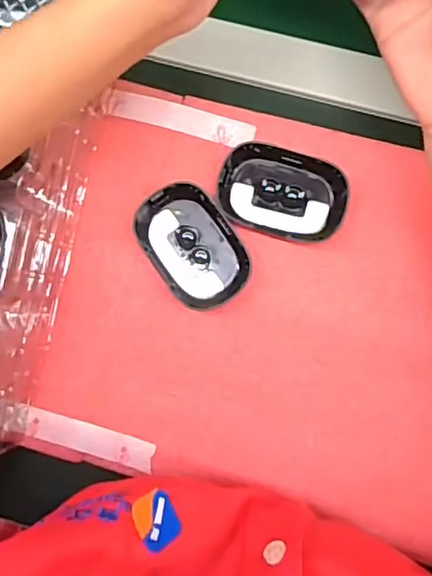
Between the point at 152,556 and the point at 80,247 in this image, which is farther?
the point at 80,247

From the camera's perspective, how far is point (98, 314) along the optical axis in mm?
421

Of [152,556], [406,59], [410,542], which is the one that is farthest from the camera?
[410,542]

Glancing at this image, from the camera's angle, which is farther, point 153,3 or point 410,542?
point 410,542

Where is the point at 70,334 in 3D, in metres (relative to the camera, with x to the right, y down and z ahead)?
(-0.104, 0.033, 0.421)

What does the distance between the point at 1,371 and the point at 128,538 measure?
5.49 inches

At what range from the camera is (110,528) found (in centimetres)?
27.9

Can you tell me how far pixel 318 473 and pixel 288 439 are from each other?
0.094 ft

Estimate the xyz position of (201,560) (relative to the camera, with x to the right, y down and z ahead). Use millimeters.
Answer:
(-7, 128, 289)

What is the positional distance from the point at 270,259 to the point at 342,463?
0.146 m

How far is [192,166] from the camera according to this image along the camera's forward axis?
42.5 cm

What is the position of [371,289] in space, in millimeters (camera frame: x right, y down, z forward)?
(108, 0, 418)

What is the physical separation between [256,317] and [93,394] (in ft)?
0.416

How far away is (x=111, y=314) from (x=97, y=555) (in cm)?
18.3

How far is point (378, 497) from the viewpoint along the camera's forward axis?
41.0 cm

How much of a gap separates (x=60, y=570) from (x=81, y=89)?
22.8 centimetres

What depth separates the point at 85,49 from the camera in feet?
0.942

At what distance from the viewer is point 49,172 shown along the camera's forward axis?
0.366 m

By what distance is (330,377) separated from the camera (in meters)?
0.418

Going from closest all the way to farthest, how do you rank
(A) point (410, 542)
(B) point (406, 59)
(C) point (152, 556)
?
(C) point (152, 556) → (B) point (406, 59) → (A) point (410, 542)

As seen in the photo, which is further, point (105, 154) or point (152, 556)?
point (105, 154)

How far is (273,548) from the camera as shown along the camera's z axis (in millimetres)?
300

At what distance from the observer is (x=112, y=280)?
42.2cm
